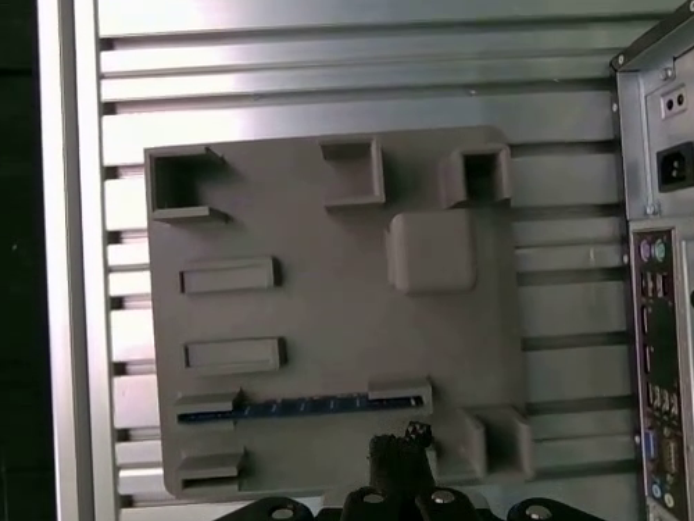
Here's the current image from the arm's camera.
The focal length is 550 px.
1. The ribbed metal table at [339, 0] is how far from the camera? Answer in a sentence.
The ribbed metal table at [339, 0] lies at roughly 33.4cm from the camera.
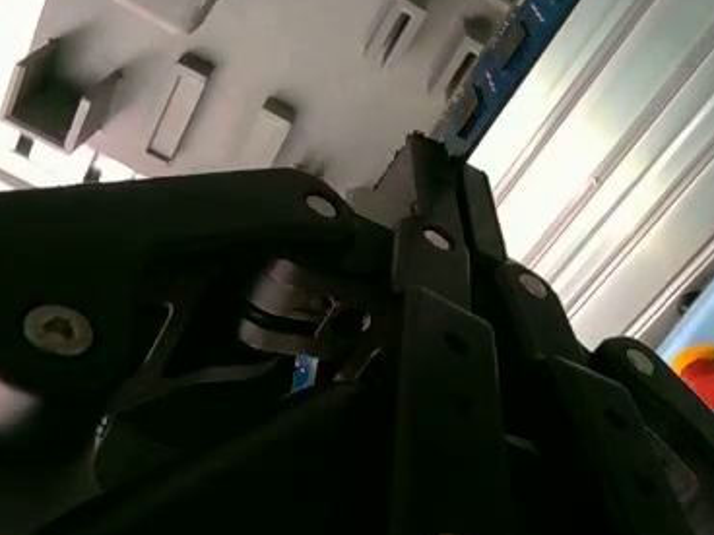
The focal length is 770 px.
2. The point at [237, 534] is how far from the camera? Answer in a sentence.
The point at [237, 534] lies at roughly 6.8cm from the camera.
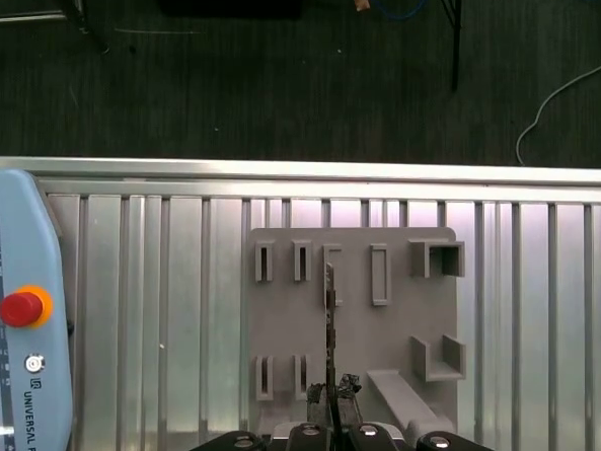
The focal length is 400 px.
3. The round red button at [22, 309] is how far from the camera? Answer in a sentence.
The round red button at [22, 309] lies at roughly 32.9cm from the camera.
